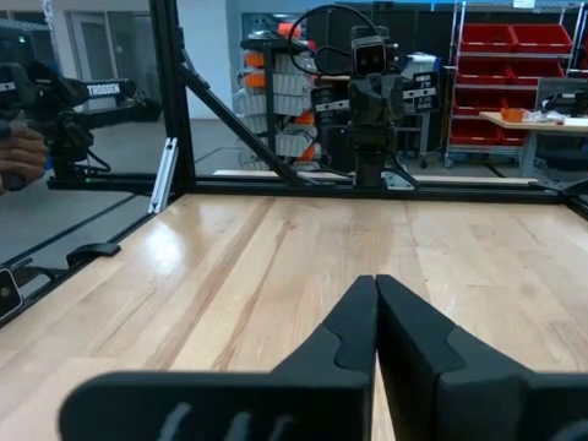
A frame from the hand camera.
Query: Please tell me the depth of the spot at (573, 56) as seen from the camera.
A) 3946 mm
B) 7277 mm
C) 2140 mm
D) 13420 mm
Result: A) 3946 mm
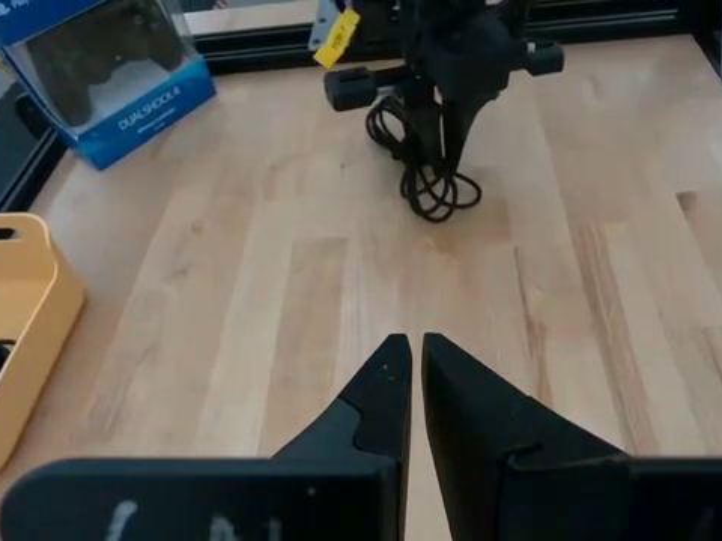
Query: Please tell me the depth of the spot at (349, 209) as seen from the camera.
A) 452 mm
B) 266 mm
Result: A) 452 mm
